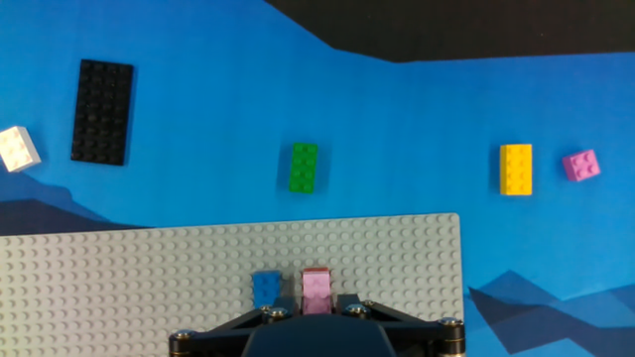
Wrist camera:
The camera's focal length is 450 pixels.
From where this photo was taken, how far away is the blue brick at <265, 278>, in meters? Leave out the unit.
0.277

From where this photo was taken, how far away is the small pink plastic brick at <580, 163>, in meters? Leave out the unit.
0.291

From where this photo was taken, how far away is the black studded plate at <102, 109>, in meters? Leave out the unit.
0.284

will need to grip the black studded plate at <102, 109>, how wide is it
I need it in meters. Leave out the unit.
0.033

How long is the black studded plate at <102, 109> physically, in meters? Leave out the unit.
0.063

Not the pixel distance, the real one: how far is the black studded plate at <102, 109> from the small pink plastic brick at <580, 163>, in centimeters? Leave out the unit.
30.8

